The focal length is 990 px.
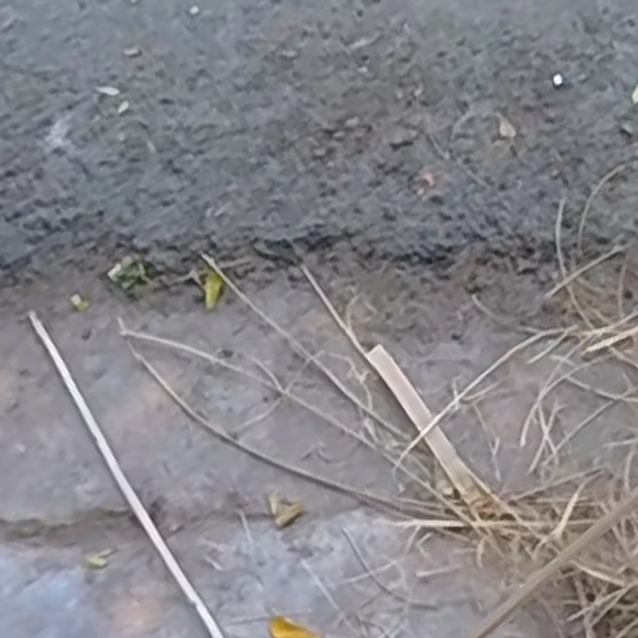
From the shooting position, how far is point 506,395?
122.3 cm

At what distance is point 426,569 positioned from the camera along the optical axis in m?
1.083

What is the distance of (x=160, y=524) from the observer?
1.198m

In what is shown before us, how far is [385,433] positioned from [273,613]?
0.261 m

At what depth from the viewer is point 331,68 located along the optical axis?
1.594 metres

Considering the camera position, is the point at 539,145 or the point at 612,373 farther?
the point at 539,145

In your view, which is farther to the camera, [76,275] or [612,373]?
[76,275]

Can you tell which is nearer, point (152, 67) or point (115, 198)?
point (115, 198)

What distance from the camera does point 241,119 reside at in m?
1.551

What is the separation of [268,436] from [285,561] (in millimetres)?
181

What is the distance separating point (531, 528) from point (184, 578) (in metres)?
0.402

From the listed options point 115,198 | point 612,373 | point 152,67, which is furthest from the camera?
point 152,67

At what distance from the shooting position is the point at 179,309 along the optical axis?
1.393 meters

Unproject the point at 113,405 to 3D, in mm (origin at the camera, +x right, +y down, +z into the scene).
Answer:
(-266, 117, 1323)

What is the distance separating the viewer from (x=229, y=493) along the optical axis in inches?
47.89

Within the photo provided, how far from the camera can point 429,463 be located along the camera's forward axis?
1164mm

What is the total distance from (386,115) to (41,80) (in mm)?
567

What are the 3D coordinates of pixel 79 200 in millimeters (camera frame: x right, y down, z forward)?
(-341, -165, 1503)

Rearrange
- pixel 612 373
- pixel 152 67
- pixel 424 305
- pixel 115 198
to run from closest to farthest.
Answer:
pixel 612 373 → pixel 424 305 → pixel 115 198 → pixel 152 67

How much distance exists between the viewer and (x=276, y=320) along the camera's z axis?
135.9 centimetres

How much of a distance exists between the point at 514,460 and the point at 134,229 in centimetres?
65.0

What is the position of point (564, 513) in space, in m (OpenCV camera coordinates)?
(0.277, 0.219, 1.083)

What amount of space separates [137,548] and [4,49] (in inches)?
37.08
